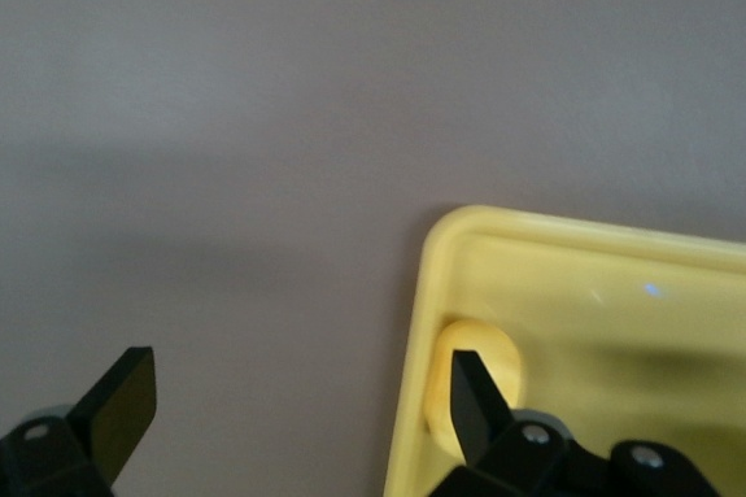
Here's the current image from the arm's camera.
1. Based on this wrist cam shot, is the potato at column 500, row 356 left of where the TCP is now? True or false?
False.
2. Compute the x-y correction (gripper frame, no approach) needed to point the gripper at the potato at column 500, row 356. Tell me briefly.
It's 114 millimetres right and 54 millimetres down.
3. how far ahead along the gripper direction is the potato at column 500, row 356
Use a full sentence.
In the pointing direction, the distance still to close between the jaws and the potato at column 500, row 356 is 146 millimetres.
